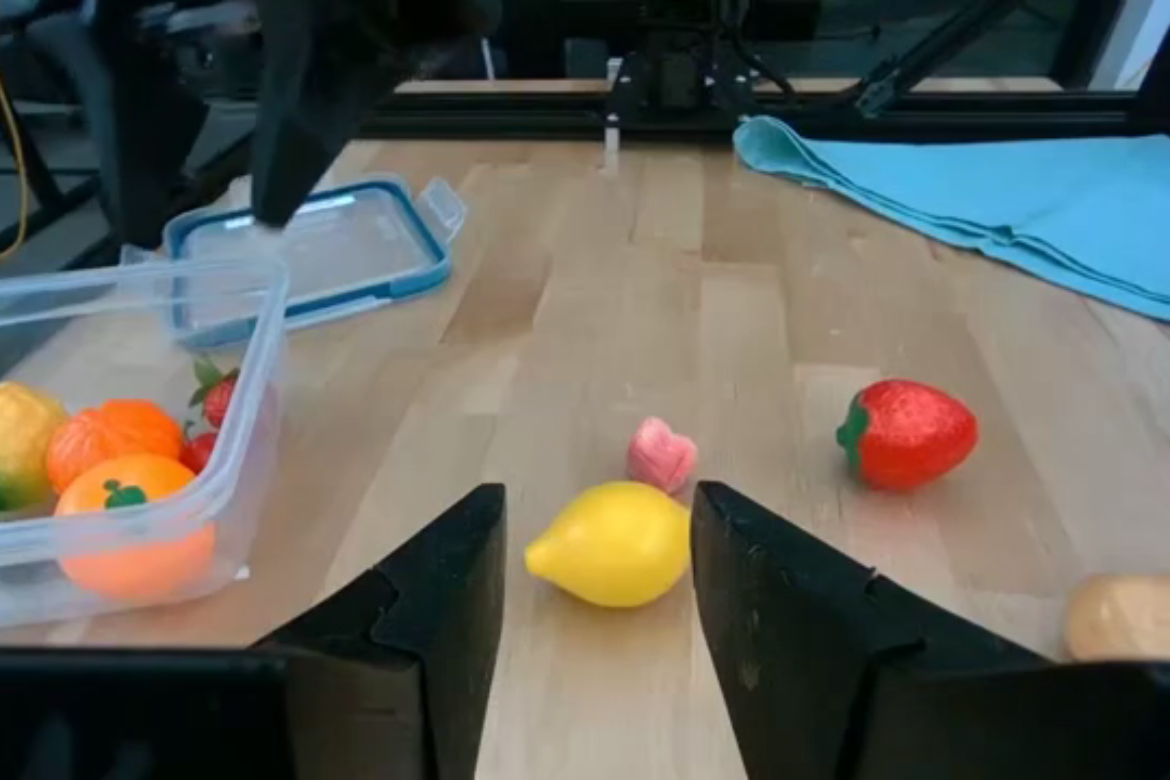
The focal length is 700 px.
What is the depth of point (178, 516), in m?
0.218
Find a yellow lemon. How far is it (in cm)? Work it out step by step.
Location: (612, 551)
Edges: (560, 514), (681, 574)
Size in pixels = sqrt((681 - 560)**2 + (574 - 514)**2) = 135 px
Real size ~ 4.6 cm
Distance = focal length * real size / size in pixels = 700 * 4.6 / 135 = 23.9 cm
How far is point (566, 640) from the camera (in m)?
0.246
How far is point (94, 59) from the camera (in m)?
0.243
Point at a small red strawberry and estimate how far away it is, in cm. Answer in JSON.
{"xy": [213, 393], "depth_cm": 31.8}
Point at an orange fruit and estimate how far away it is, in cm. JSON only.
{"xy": [122, 430], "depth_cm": 28.4}
